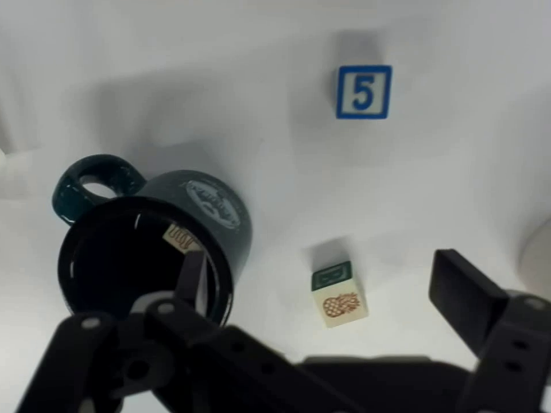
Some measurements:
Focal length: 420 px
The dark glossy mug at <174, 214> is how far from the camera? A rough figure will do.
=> 9 in
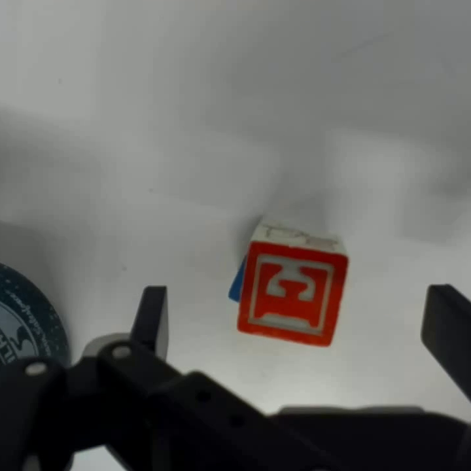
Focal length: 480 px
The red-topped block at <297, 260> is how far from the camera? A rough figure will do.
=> 6 in
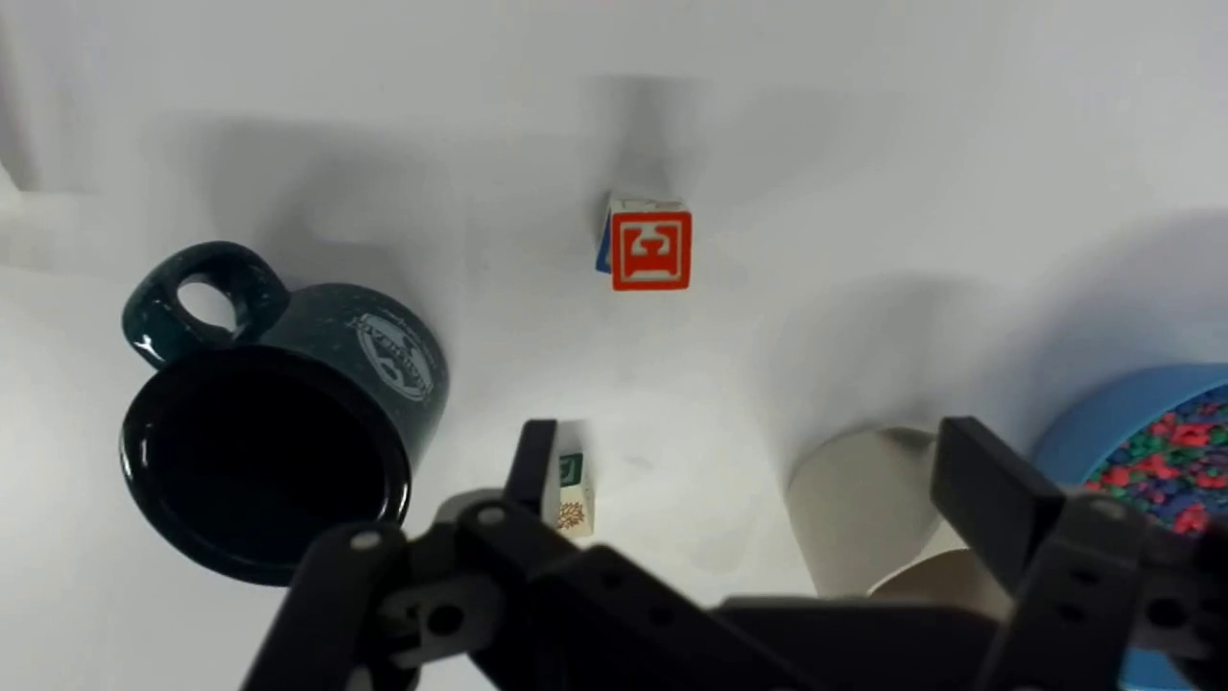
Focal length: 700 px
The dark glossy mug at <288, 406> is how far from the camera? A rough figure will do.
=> 10 in
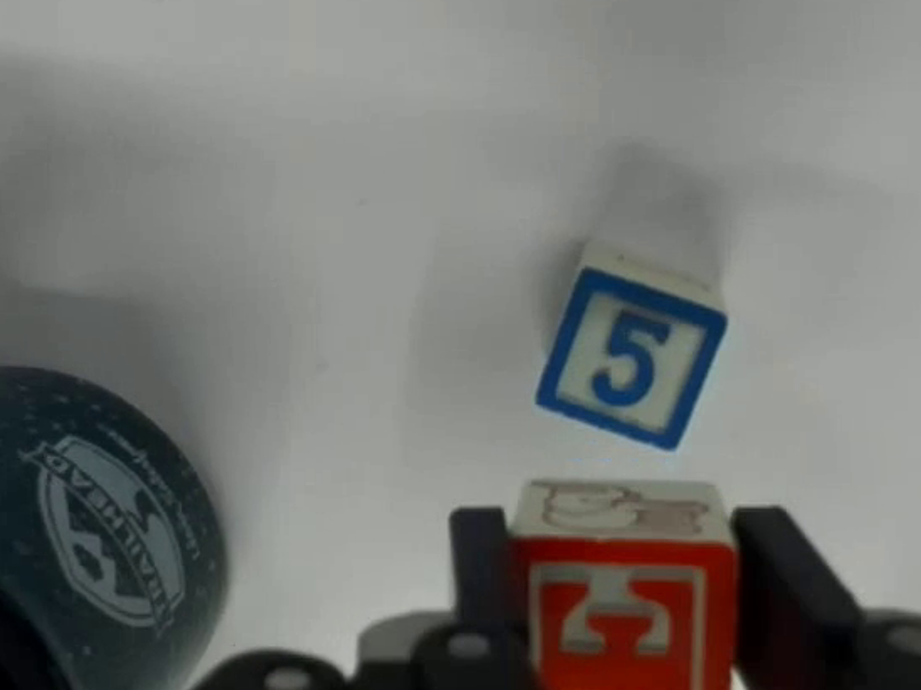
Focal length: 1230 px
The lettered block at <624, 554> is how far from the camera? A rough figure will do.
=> 6 in
